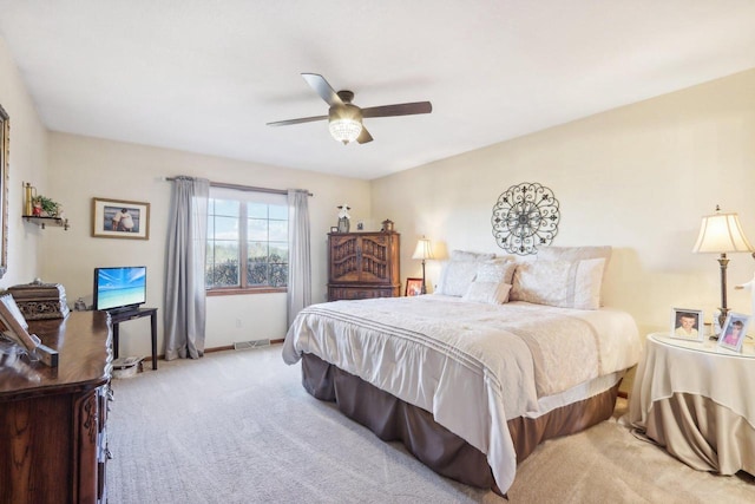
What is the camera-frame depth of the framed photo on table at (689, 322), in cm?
240.0
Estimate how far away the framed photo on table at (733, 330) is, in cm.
215.2
